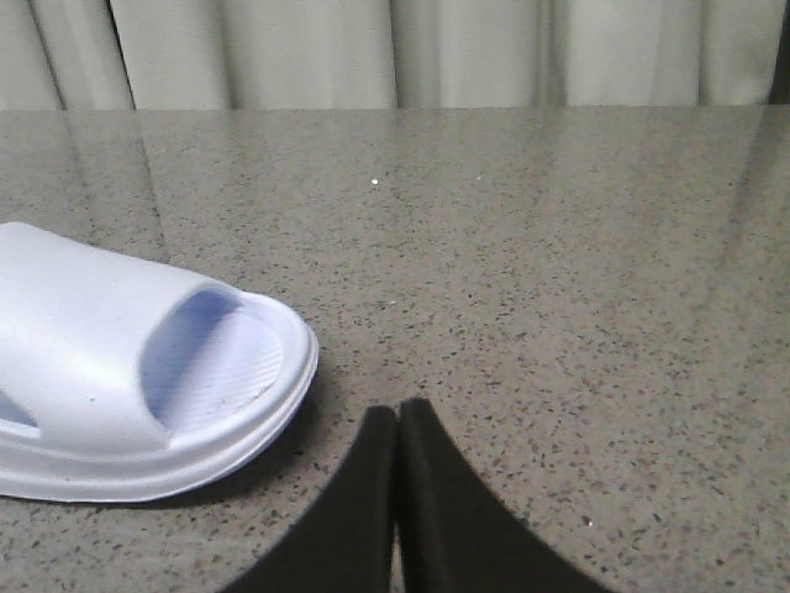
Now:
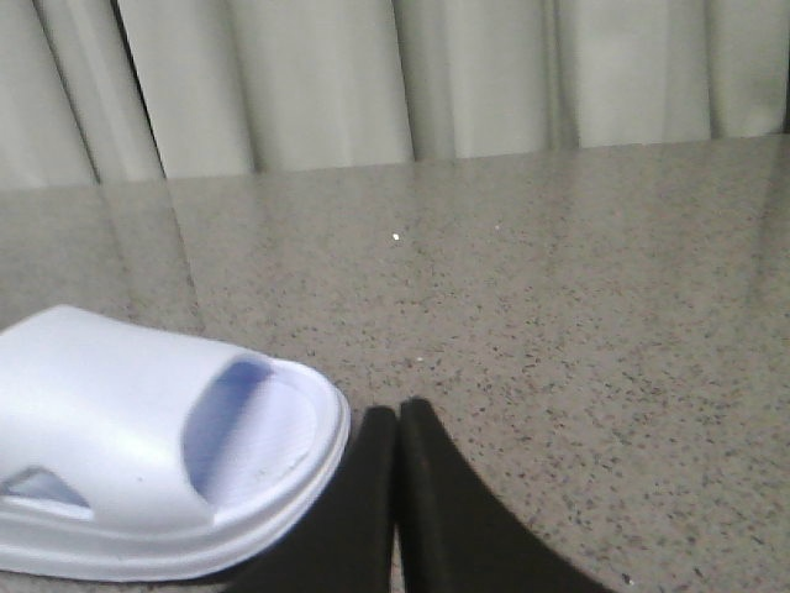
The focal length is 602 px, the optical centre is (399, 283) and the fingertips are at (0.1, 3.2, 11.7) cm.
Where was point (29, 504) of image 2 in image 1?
out of view
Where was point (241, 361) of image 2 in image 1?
[207, 290]
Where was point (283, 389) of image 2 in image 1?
[250, 322]
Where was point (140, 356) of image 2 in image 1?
[98, 278]
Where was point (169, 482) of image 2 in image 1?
[124, 405]
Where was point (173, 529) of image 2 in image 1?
[126, 452]
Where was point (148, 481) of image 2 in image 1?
[101, 402]
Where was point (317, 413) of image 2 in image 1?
[285, 347]
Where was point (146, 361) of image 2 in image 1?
[105, 283]
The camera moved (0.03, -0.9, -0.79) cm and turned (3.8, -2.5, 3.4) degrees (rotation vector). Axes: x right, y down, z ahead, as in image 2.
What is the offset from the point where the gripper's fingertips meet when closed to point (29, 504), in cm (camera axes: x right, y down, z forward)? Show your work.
Match in image 1: out of view, so can't triangulate
Depth by eye ≈ 18.9 cm
Right of the camera ≈ -11.5 cm
Down from the camera ≈ 6.8 cm
Offset = (right, down, depth) − fingertips = (-11.5, 6.8, 18.9) − (0.1, 3.2, 11.7) = (-11.6, 3.6, 7.2) cm
Between the fingers? no
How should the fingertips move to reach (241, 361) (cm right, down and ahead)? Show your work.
Match in image 1: (207, 290)
Lens distortion: small
Without the rotation = (207, 290) rotated by (-3.8, 2.5, -3.4) degrees = (237, 340)
Shift in y = 340 − 361 = -21 px
Pixels from centre = 340 − 283 = 57 px
Depth = (focal length × move down − pixels from centre × move ahead) / shift = (602 × (-0.9) − 57 × (-0.79)) / (-21) = (-541.8 − (-45.03)) / (-21) = -496.77 / (-21) = 23.7 cm
Right of the camera = (x − centre x) × depth / focal length = (241 − 399) × 23.7 / 602 = -6.2 cm
Down from the camera = (y − centre y) × depth / focal length = (361 − 283) × 23.7 / 602 = 3.1 cm
Offset = (right, down, depth) − fingertips = (-6.2, 3.1, 23.7) − (0.1, 3.2, 11.7) = (-6.3, -0.1, 12.0) cm
Between the fingers? no
